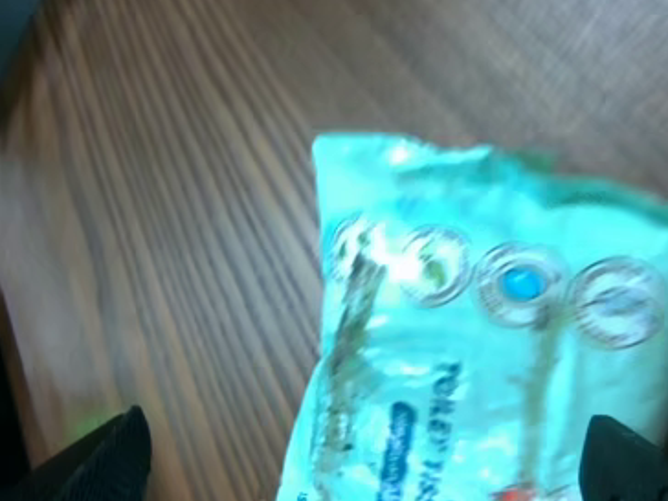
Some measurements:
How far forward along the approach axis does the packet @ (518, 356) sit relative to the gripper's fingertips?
1.1 centimetres.
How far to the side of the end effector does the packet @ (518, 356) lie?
Right by 2.6 centimetres.
